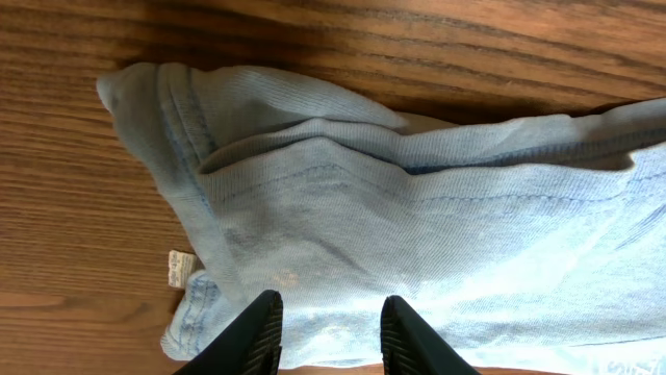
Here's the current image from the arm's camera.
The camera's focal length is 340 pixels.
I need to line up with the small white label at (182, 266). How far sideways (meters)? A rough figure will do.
Around 0.07 meters left.
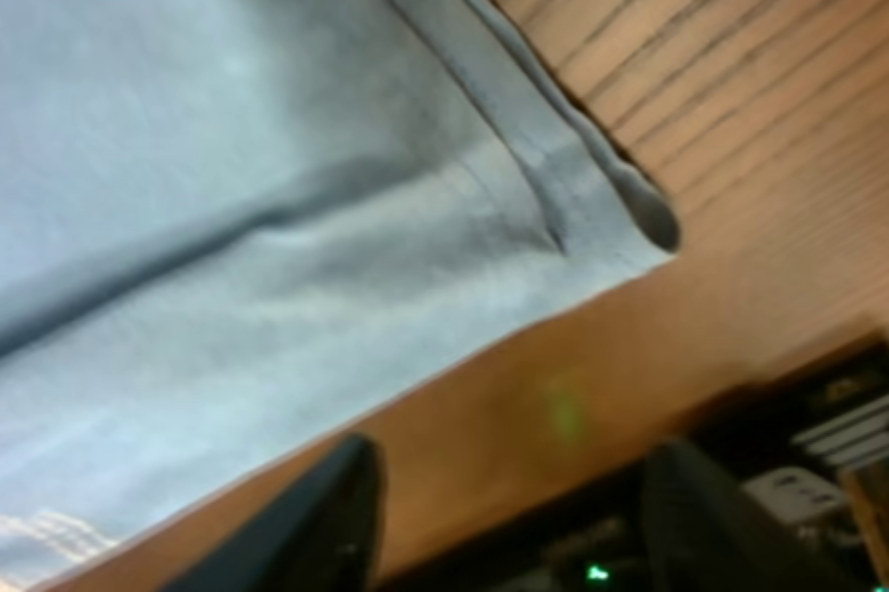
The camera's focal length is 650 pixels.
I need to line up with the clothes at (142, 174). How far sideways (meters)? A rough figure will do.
Around 0.08 meters left.
